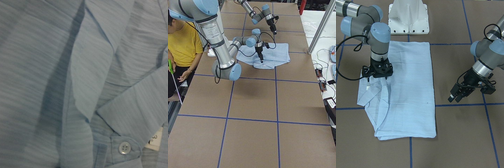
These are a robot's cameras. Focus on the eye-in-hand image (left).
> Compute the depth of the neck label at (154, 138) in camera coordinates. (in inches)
6.8
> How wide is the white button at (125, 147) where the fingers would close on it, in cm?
1.3
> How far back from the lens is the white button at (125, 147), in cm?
16.1
